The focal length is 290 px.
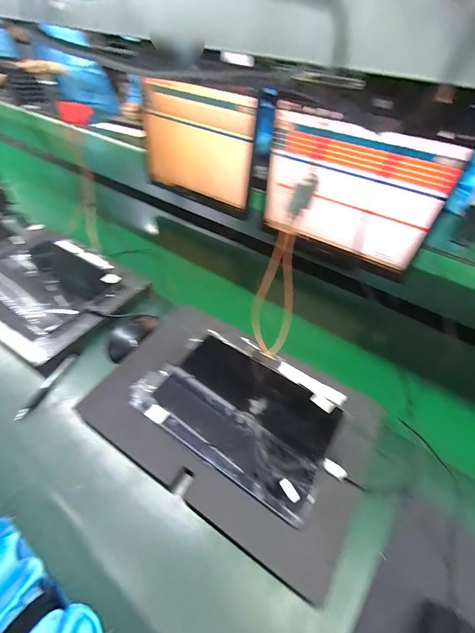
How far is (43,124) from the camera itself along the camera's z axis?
4.375 feet

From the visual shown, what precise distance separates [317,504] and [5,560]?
340 millimetres

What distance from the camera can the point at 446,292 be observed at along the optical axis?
30.74 inches

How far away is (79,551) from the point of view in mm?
334

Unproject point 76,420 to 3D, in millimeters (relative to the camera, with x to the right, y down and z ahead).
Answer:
(-234, 151, 423)

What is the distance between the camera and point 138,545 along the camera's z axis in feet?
1.116

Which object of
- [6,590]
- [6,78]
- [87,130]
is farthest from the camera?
[6,78]

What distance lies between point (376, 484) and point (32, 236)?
84.4cm

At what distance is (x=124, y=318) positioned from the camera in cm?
53.7

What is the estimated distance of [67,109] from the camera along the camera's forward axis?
61.33 inches

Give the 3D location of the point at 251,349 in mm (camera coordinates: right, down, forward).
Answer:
(25, 58, 506)

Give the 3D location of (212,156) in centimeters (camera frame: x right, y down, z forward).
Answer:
(-9.9, -62.7, 114.4)

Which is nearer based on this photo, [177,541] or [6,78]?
[177,541]

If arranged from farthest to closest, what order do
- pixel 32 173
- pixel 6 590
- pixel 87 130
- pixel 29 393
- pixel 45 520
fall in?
pixel 87 130, pixel 32 173, pixel 29 393, pixel 45 520, pixel 6 590

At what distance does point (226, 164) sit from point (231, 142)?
96 millimetres

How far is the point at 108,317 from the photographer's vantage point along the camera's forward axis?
0.538 metres

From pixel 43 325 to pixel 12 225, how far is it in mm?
405

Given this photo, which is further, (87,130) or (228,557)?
(87,130)

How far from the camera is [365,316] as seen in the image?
2.362 feet

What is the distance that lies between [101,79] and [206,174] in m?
1.004

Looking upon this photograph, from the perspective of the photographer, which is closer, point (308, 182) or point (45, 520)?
point (308, 182)

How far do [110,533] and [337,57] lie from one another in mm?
538

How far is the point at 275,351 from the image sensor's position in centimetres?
50.4
